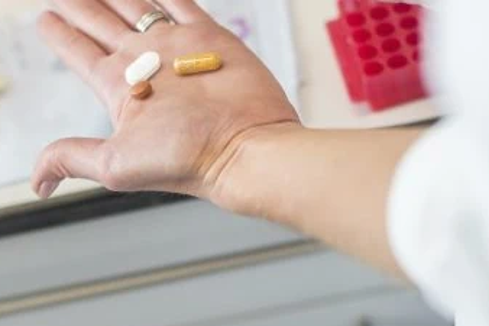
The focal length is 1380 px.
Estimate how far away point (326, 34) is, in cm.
72.2
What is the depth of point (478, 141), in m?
0.429
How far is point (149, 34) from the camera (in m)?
0.663
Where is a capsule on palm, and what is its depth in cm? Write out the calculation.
Pixel: (197, 64)
Edges: (175, 67), (222, 61)
Size in the image = √((222 − 175)² + (67 − 61)²) = 47 px
Actual size ≈ 2.1 cm
Depth = focal length × actual size / size in the image = 1380 × 2.1 / 47 = 61.7 cm
